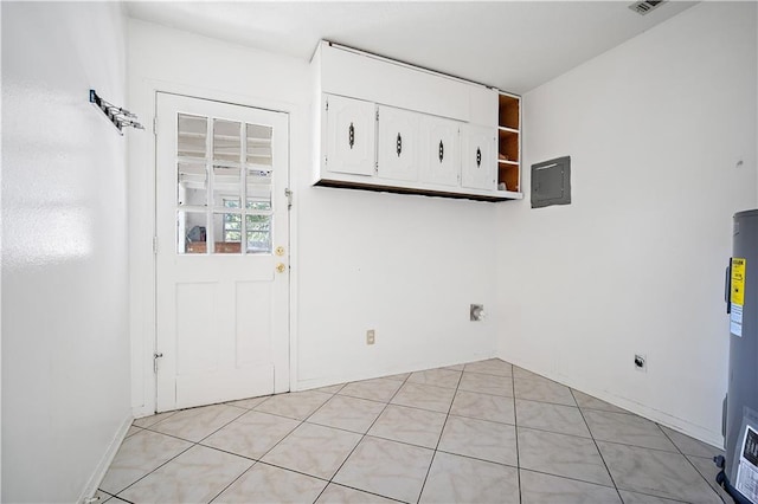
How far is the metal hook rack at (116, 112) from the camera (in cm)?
174.2
